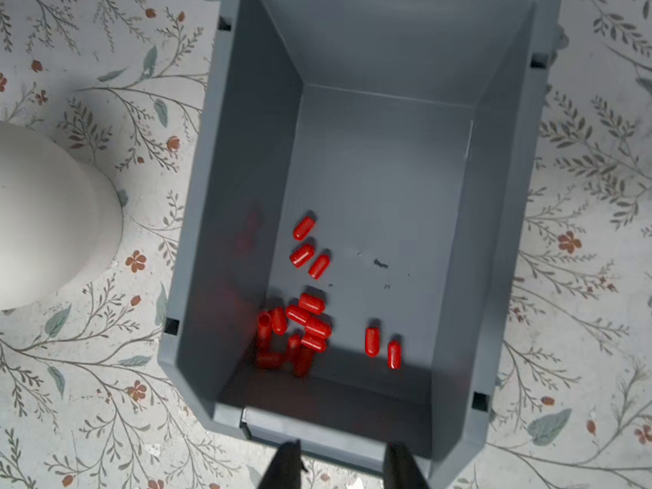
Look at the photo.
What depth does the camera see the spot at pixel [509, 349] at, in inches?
approx. 10.4 in
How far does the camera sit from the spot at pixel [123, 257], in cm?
approx. 32.3 cm
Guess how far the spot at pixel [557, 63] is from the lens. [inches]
approx. 10.5 in
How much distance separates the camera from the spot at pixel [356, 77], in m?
approx. 0.273 m
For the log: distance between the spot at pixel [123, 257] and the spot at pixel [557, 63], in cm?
approx. 35.9 cm
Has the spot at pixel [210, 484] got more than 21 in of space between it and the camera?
nope
